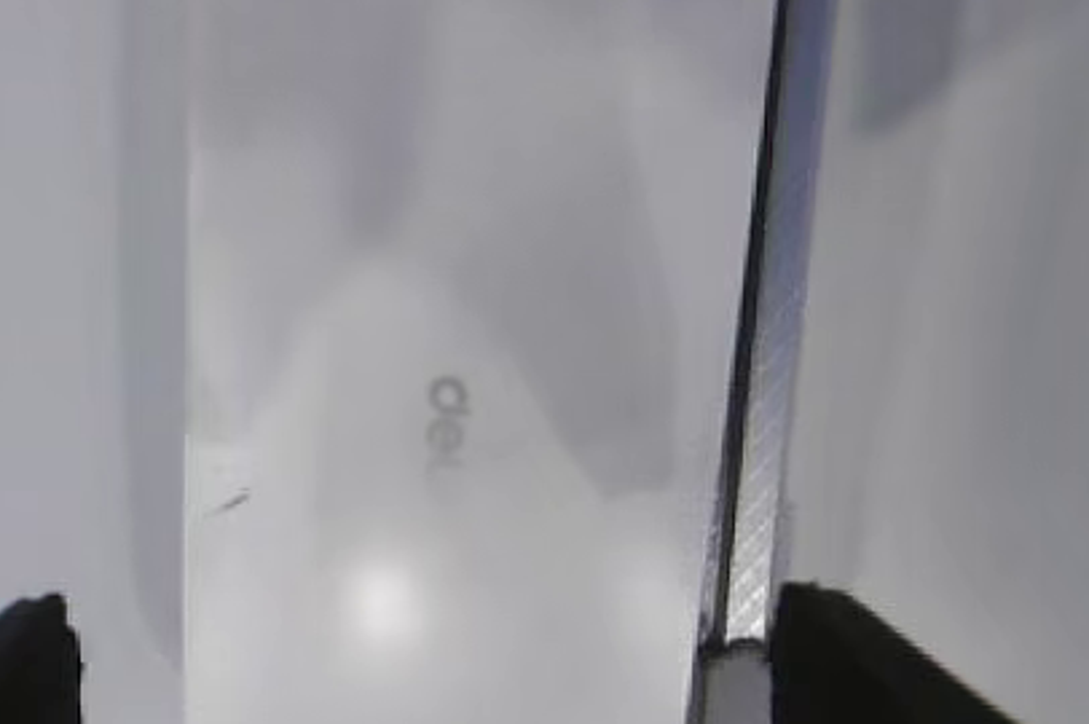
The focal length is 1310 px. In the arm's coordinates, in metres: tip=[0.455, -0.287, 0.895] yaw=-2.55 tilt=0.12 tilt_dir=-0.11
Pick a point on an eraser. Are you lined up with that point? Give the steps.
Eraser: pixel (462, 368)
Spot straight below the gripper: (443, 486)
Offset right in the image ≈ 0.003 m
Offset up in the image ≈ 0.015 m
Image right, in the arm's axes = (cos(yaw), sin(yaw)) = (cos(-2.55), sin(-2.55)) = (-0.830, -0.558)
Image up, in the arm's axes = (-sin(yaw), cos(yaw)) = (0.558, -0.830)
Move = offset right × image right + offset up × image up = 0.003 × (-0.830, -0.558) + 0.015 × (0.558, -0.830) = (0.006, -0.014) m
Goal = tip + move = (0.455, -0.287) + (0.006, -0.014) = (0.461, -0.301) m
Distance to move = √(0.006² + (-0.014)²) = 0.015 m
Lined up (within 0.02 m)? 0.015 < 0.02, so yes
